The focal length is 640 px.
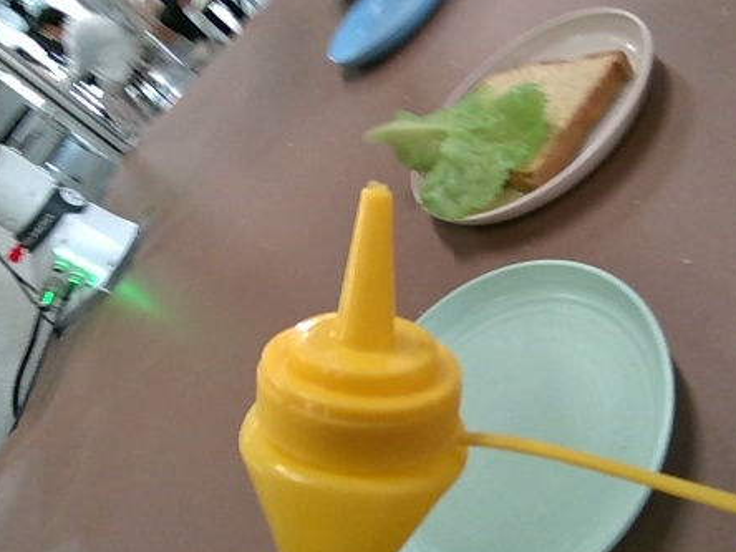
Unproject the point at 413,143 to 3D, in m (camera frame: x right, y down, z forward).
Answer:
(0.036, -0.104, 0.512)

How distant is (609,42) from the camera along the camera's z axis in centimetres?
46.8

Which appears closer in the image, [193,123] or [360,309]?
[360,309]

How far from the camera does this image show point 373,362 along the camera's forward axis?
0.351 feet

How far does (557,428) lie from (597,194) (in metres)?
0.165

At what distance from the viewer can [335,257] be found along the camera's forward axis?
1.953 ft

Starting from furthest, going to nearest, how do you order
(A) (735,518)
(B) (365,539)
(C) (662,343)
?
(C) (662,343)
(A) (735,518)
(B) (365,539)

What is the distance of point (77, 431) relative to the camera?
0.789 meters

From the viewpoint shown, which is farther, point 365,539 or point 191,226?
point 191,226

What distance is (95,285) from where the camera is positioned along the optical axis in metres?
1.064

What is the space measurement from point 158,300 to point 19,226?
1.119ft

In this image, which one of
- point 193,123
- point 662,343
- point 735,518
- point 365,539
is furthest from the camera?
point 193,123

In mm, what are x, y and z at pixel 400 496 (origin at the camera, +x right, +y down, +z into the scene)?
(5, 36, 102)

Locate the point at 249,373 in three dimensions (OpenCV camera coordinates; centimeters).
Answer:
(-10.7, 8.9, 58.0)

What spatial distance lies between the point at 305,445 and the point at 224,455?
455mm

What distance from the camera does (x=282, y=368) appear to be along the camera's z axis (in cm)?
10.9

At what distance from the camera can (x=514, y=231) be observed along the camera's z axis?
1.452 feet

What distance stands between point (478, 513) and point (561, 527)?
0.049 meters

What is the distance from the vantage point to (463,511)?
1.063 ft

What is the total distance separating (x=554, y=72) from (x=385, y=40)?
0.353m

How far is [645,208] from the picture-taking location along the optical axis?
0.373 m

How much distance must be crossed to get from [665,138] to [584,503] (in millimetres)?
236
